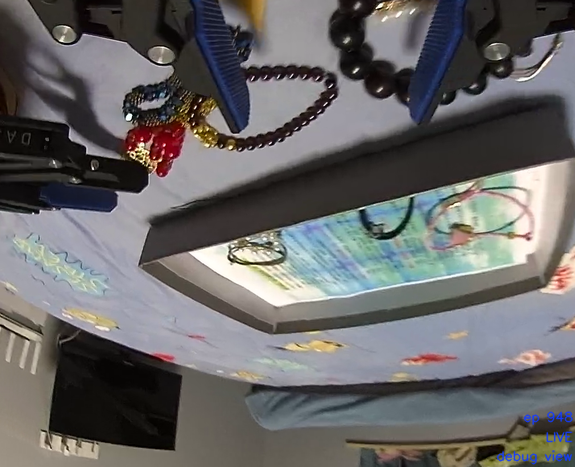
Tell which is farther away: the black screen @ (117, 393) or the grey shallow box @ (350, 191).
the black screen
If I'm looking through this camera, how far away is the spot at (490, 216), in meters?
0.219 metres
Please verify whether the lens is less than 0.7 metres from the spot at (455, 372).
no
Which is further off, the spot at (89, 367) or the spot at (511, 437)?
the spot at (511, 437)
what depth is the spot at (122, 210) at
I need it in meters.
0.253 metres
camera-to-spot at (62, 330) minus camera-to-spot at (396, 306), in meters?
0.968 metres
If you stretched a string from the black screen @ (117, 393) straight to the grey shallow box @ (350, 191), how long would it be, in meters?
1.677 metres
